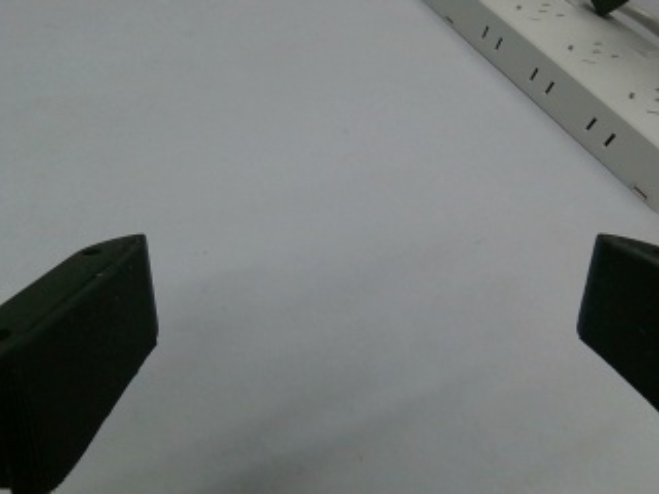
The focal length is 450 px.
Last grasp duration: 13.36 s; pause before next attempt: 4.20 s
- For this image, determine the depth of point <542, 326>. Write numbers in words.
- six inches
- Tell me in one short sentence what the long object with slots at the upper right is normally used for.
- It is used to supply electricity to several plugged-in devices.
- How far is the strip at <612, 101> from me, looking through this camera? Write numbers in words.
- nine inches
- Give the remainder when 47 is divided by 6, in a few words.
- The remainder is 5
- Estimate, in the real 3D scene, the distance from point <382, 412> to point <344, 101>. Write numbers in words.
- six inches
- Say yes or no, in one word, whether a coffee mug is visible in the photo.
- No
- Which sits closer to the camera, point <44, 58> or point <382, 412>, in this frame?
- point <382, 412>
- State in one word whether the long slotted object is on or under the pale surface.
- On
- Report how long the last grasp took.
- 13.36 s
